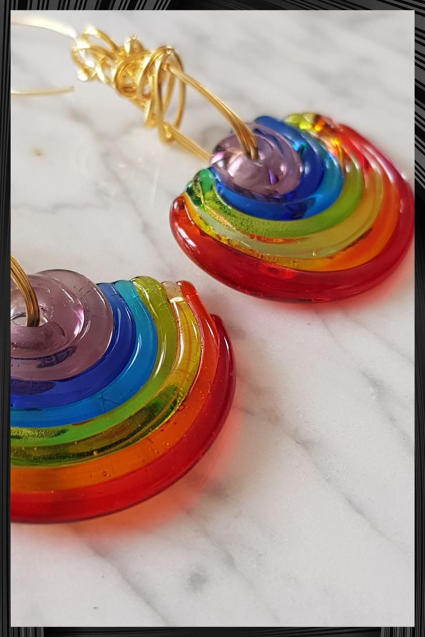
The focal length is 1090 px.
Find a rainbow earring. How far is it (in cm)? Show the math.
Location: (109, 390)
Opposite edges: (55, 521), (153, 279)
Apparent size = √((153 - 55)² + (521 - 279)²) = 261 px
Physical size ≈ 2.1 cm
Depth = focal length × physical size / apparent size = 1090 × 2.1 / 261 = 8.8 cm
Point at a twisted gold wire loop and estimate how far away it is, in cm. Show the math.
Location: (140, 81)
Opposite edges: (13, 18), (256, 144)
Apparent size = √((256 - 13)² + (144 - 18)²) = 274 px
Physical size ≈ 2.7 cm
Depth = focal length × physical size / apparent size = 1090 × 2.7 / 274 = 10.7 cm
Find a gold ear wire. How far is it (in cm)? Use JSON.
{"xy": [49, 28], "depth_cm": 11.7}
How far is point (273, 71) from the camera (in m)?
0.119
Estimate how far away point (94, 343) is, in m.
0.088
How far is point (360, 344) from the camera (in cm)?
9.5
